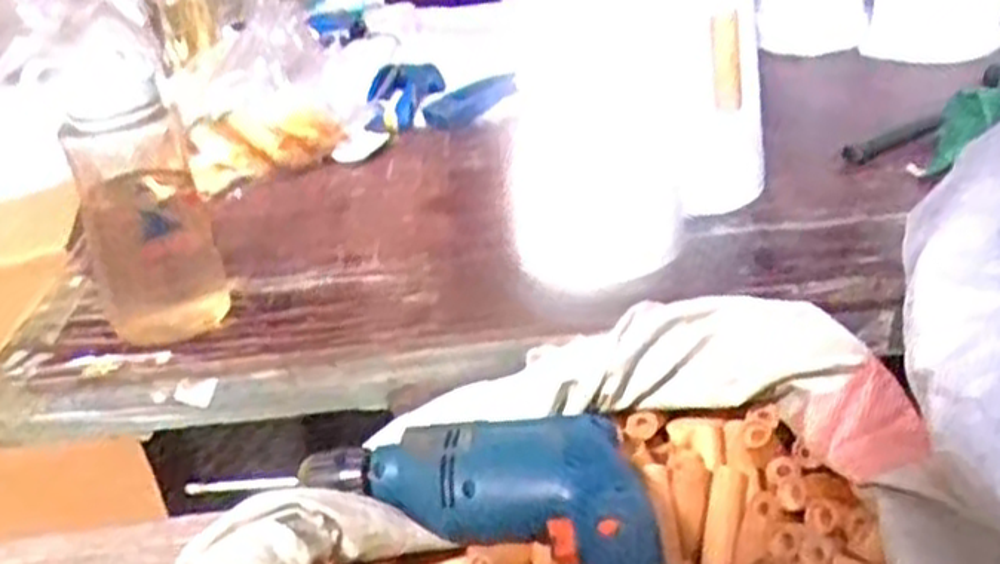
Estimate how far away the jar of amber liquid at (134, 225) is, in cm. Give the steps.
Endpoints: (118, 125), (178, 341)
True size ≈ 17.0 cm
Size in the image = √((178 - 118)² + (341 - 125)²) = 224 px
Focal length ≈ 1050 px
Depth = focal length · true size / size in the image = 1050 · 17.0 / 224 = 79.7 cm
